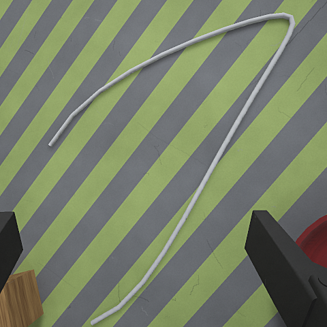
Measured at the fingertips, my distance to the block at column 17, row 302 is 155 mm.
